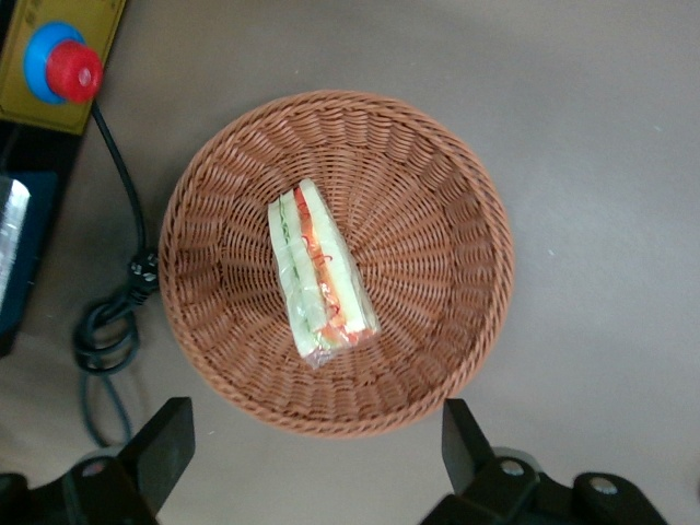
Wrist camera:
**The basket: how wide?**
29.0 cm.

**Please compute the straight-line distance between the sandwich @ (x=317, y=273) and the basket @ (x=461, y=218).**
14.2 cm.

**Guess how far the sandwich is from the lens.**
30.3 cm.

